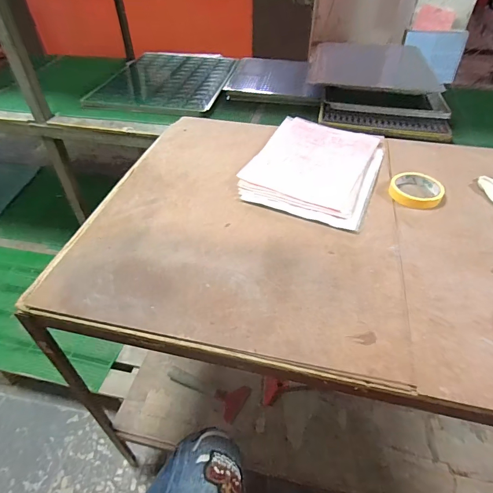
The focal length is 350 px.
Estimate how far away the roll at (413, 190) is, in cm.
65.8
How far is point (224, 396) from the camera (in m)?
0.900
